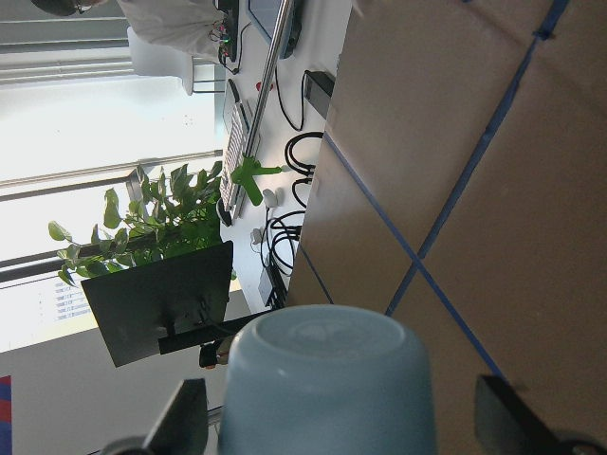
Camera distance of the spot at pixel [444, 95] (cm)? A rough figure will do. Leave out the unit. 40
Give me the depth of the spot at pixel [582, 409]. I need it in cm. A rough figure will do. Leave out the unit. 33
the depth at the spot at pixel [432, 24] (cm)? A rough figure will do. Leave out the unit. 39
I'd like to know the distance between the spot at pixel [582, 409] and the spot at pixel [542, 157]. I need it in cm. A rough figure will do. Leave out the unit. 19
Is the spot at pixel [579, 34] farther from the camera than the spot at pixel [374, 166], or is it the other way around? spot at pixel [374, 166]
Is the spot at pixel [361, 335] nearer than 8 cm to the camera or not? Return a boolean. false
